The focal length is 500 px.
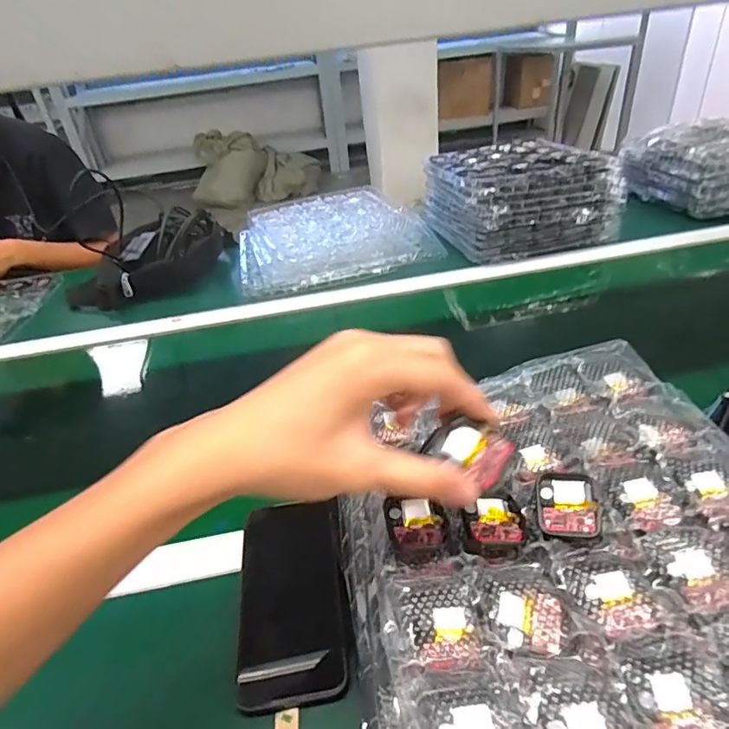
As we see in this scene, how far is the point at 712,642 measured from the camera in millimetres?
246

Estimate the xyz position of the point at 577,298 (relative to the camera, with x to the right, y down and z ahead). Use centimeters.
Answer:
(39.8, -12.3, 94.0)

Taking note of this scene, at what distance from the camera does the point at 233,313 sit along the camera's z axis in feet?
2.729

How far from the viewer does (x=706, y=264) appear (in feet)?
3.136

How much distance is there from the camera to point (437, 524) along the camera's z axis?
316 mm

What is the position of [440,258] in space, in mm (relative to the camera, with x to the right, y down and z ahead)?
(133, -187, 888)

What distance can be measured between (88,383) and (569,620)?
1.245 meters

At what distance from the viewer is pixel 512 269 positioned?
875 mm

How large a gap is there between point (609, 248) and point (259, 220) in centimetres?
64.8

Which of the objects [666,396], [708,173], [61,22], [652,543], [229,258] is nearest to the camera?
[61,22]

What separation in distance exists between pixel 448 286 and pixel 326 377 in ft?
2.196

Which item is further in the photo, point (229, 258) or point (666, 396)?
point (229, 258)

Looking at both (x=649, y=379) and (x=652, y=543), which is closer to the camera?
(x=652, y=543)

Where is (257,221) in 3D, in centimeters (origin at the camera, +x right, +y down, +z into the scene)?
(-21.1, -28.3, 99.7)

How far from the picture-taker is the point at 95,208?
1.139 m

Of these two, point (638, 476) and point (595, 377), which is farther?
point (595, 377)

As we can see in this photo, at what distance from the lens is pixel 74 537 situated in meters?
0.219

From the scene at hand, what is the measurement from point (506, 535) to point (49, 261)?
3.830 feet

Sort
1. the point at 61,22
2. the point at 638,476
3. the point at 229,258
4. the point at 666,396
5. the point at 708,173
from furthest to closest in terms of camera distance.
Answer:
1. the point at 229,258
2. the point at 708,173
3. the point at 666,396
4. the point at 638,476
5. the point at 61,22

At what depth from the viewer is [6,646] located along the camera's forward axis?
0.203 m

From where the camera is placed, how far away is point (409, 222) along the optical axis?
2.951ft

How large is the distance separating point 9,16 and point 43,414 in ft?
3.640

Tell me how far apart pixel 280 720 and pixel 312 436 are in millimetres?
223
